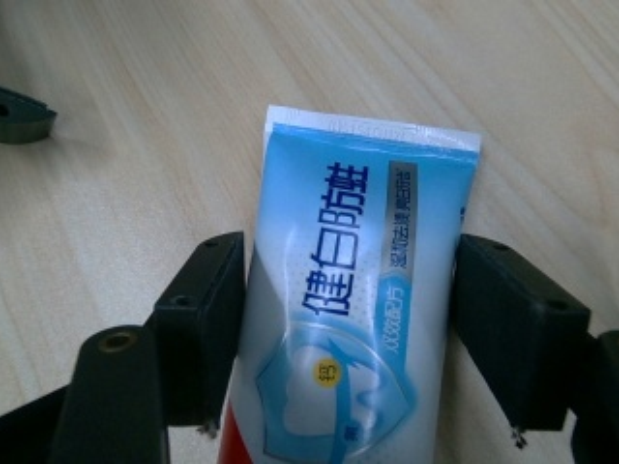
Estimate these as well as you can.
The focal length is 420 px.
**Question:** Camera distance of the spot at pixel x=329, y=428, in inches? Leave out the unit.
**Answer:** 3.2

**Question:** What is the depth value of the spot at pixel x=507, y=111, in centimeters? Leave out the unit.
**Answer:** 12.4

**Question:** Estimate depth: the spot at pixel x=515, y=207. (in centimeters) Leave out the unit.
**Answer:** 11.6

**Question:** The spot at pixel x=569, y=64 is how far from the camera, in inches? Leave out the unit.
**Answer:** 5.0

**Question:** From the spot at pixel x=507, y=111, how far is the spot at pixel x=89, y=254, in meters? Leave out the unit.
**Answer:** 0.129

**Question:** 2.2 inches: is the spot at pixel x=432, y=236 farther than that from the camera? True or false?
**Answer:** True.

